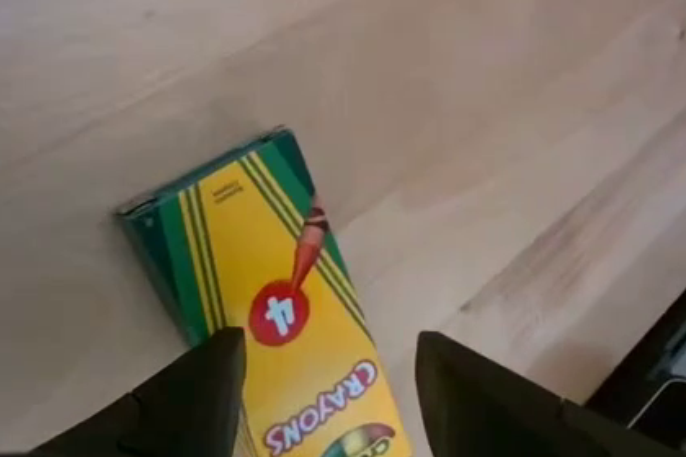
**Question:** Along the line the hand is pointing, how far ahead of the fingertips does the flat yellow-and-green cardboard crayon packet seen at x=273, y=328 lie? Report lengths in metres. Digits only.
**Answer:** 0.009

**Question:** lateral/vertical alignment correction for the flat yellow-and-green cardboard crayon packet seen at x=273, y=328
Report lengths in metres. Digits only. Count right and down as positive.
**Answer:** [-0.011, -0.001]

